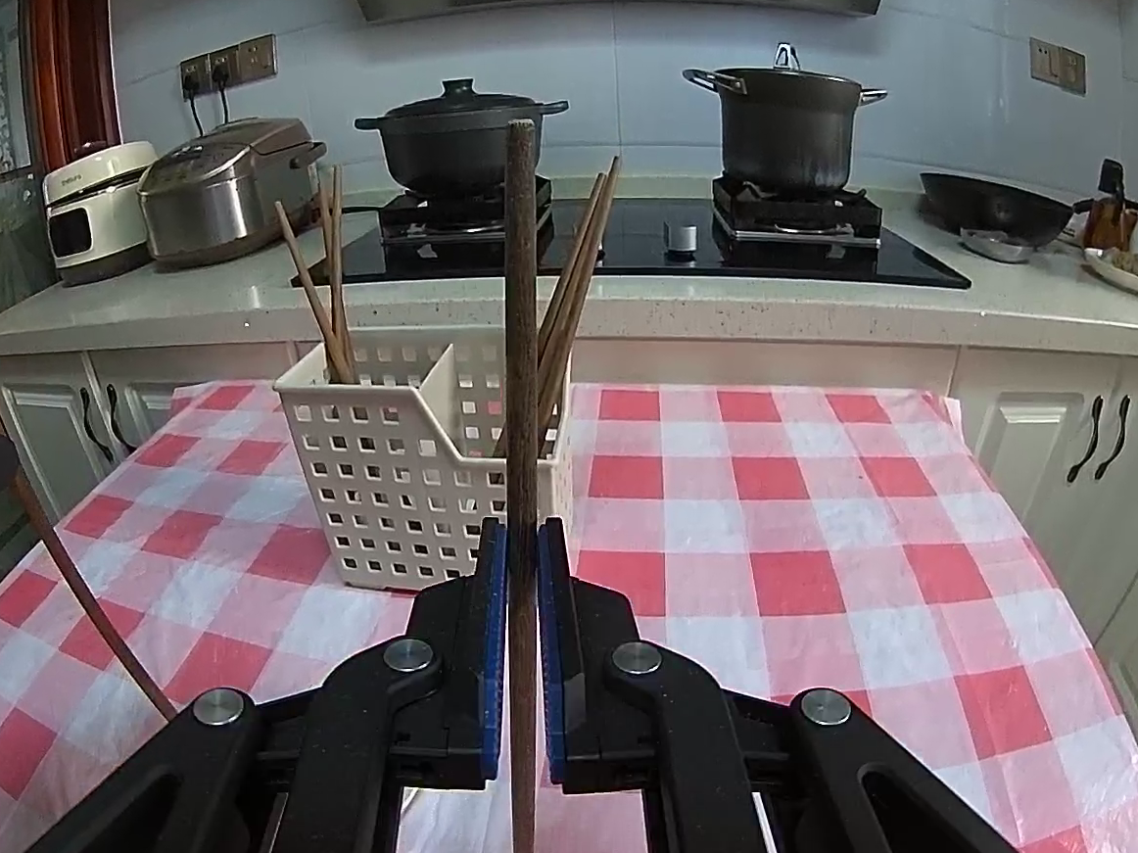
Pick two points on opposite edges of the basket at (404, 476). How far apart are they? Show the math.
Physical size ~ 16.0 cm
Opposite edges: (388, 329), (392, 587)
Size in the image = sqrt((392 - 388)**2 + (587 - 329)**2) = 258 px
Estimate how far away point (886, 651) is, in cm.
27.4
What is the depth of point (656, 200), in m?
0.96
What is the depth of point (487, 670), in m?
0.08
